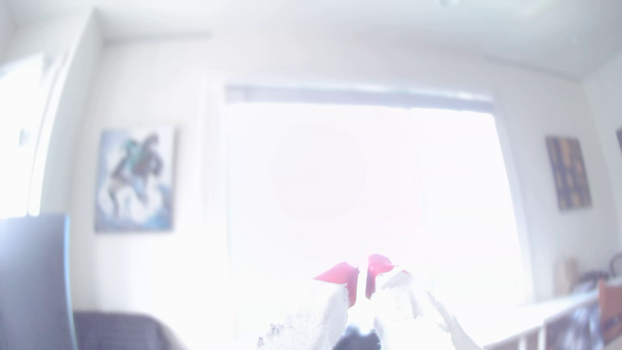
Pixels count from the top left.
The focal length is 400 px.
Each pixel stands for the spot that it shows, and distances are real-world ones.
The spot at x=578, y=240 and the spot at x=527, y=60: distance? 0.80 m
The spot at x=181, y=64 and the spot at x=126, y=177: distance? 0.45 m
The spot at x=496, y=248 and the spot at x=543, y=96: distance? 0.79 m
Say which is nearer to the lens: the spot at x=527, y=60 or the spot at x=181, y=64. The spot at x=181, y=64
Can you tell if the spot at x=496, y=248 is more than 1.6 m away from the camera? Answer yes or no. No
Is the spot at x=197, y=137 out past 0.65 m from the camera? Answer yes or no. Yes
